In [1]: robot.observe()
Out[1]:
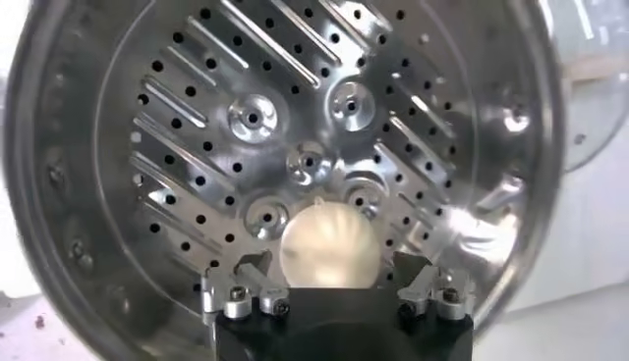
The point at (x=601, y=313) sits 18.0 inches from the camera.
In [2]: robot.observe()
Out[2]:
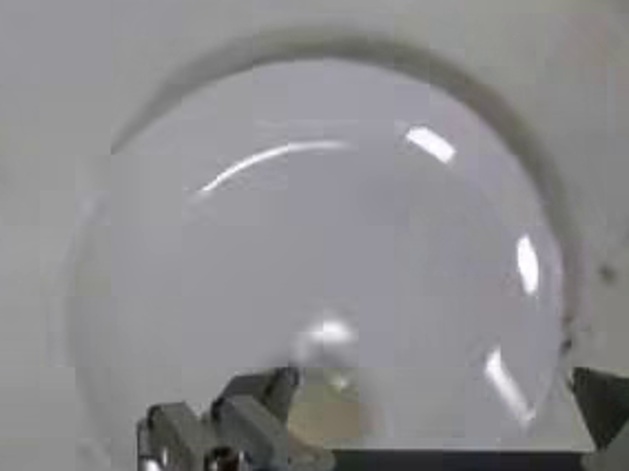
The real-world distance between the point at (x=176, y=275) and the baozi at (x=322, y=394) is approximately 4.8 inches.
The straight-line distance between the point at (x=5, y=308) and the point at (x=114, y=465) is 4.7 inches.
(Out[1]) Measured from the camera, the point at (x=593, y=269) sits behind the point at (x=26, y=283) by 8.6 inches.
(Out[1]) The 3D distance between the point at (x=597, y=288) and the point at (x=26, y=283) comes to 30.4 inches.
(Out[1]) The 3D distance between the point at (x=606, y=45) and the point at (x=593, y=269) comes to 14.4 inches.
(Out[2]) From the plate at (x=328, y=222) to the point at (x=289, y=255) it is 1.3 inches.
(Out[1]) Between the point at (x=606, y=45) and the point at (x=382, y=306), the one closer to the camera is the point at (x=382, y=306).
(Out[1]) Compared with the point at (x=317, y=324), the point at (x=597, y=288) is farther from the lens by 14.5 inches.
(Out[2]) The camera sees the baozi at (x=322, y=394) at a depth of 19.0 inches.
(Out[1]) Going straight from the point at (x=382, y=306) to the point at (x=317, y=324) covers 1.3 inches.
